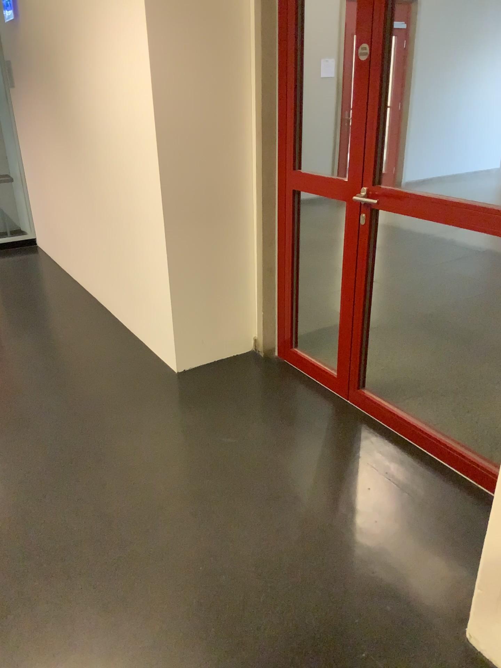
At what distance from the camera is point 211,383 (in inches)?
120

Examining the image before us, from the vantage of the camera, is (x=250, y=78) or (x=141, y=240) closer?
(x=250, y=78)

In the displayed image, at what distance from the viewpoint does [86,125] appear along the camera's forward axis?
11.4 ft

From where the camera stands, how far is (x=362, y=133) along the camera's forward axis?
2312mm

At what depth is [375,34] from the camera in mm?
2156

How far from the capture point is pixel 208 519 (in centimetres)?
209

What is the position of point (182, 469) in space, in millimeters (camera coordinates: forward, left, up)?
(2371, 286, -613)

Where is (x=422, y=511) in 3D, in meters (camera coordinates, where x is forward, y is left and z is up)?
(2.10, -0.66, -0.70)

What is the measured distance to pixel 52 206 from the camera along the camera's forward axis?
4.79 metres

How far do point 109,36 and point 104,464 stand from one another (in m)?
2.12

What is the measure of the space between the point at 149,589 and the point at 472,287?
11.3ft

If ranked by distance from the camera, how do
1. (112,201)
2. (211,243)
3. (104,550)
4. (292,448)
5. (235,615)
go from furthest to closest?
1. (112,201)
2. (211,243)
3. (292,448)
4. (104,550)
5. (235,615)

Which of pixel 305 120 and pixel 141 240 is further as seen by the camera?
pixel 305 120

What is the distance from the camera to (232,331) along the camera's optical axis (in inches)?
130

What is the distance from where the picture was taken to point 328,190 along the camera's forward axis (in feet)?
8.59

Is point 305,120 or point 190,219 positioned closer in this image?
point 190,219

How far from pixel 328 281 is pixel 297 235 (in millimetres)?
698

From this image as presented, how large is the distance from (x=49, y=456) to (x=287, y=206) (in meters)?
1.66

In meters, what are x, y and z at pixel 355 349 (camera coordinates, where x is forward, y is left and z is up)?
(2.72, -0.52, -0.11)

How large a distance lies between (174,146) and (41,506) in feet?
5.67

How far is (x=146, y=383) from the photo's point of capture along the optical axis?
3.06 meters

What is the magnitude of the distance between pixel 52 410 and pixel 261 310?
4.18 feet

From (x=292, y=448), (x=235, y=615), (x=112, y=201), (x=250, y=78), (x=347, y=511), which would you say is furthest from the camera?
(x=112, y=201)
